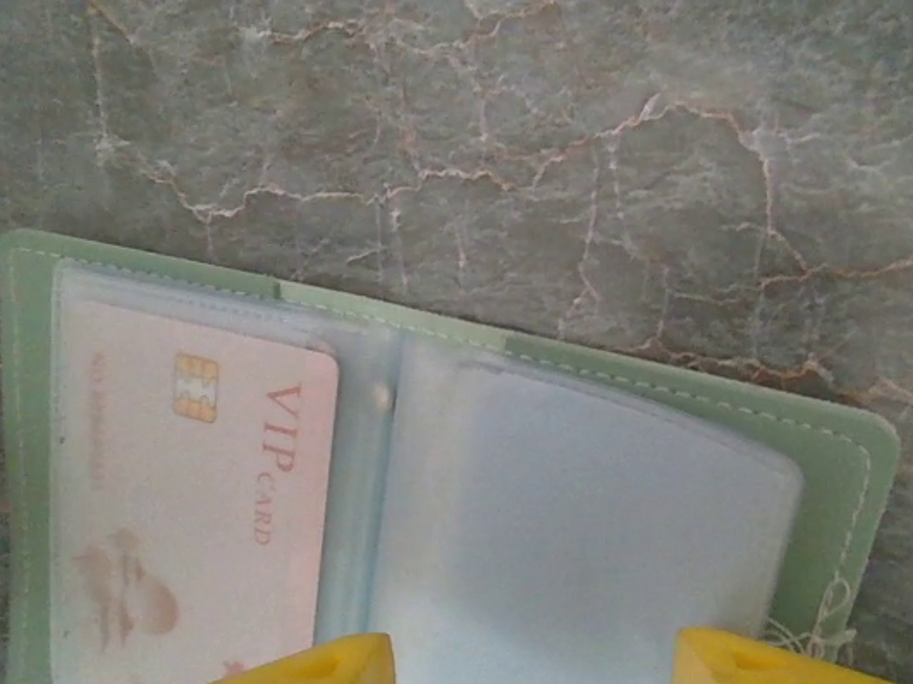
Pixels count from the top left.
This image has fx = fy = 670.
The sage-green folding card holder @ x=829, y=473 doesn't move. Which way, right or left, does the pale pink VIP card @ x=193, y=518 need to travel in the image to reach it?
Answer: right
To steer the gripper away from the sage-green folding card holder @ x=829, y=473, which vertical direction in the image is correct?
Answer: down
